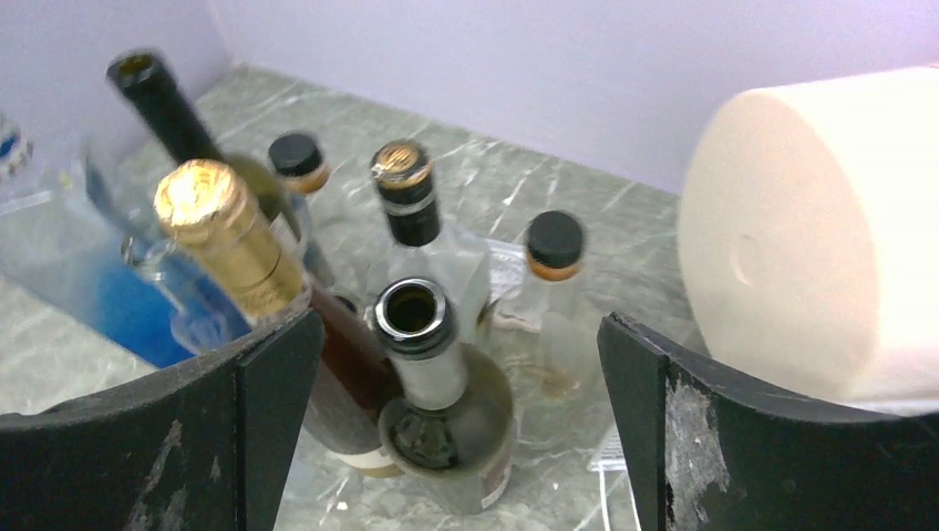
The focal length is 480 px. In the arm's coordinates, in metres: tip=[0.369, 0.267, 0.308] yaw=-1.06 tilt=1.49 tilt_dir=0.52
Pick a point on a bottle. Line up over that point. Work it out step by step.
Bottle: at (444, 426)
Going straight down, the gripper lands at: (475, 424)
Gap right in the picture ≈ -0.015 m
Gap up in the picture ≈ -0.002 m
Picture right, in the arm's axes = (cos(yaw), sin(yaw)) = (cos(-1.06), sin(-1.06)) = (0.489, -0.872)
Picture up, in the arm's axes = (-sin(yaw), cos(yaw)) = (0.872, 0.489)
Move = gap right × picture right + gap up × picture up = -0.015 × (0.489, -0.872) + (-0.002) × (0.872, 0.489) = (-0.009, 0.012) m
Target = tip + move = (0.369, 0.267) + (-0.009, 0.012) = (0.360, 0.279) m
Length of the move = √((-0.009)² + 0.012²) = 0.015 m
Lined up already (within 0.02 m)? 0.015 < 0.02, so yes
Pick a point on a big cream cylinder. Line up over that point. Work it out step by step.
Big cream cylinder: at (809, 212)
Going straight down, the gripper lands at: (475, 424)
Gap right in the picture ≈ 0.197 m
Gap up in the picture ≈ 0.116 m
Picture right, in the arm's axes = (cos(yaw), sin(yaw)) = (cos(-1.06), sin(-1.06)) = (0.489, -0.872)
Picture up, in the arm's axes = (-sin(yaw), cos(yaw)) = (0.872, 0.489)
Move = gap right × picture right + gap up × picture up = 0.197 × (0.489, -0.872) + 0.116 × (0.872, 0.489) = (0.197, -0.115) m
Target = tip + move = (0.369, 0.267) + (0.197, -0.115) = (0.566, 0.152) m
Length of the move = √(0.197² + (-0.115)²) = 0.228 m
Lined up already (within 0.02 m)? 0.228 ≥ 0.02, so no
